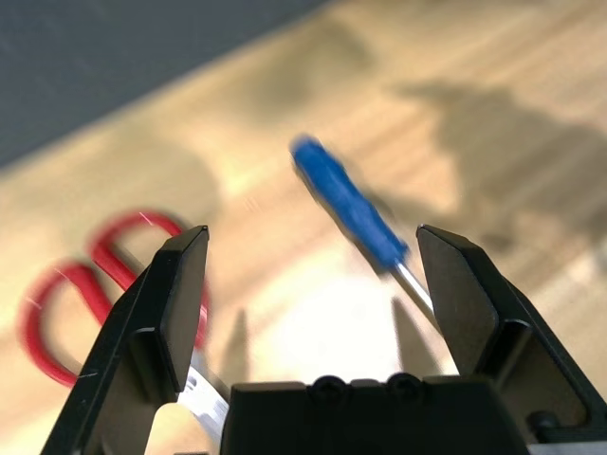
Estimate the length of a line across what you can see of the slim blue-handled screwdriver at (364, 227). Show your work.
Actual span ≈ 1.6 cm
Edges: (354, 236), (379, 216)
Span in pixels = √((379 - 354)² + (236 - 216)²) = 32 px
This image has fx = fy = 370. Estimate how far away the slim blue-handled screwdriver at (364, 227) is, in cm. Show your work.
Distance from the camera = focal length · actual span / span in pixels = 370 · 1.6 / 32 = 18.5 cm
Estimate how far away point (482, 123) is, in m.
0.219
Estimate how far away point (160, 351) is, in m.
0.083
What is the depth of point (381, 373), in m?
0.169
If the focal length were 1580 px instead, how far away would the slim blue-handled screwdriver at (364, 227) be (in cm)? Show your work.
Distance from the camera = focal length · actual span / span in pixels = 1580 · 1.6 / 32 = 79.0 cm
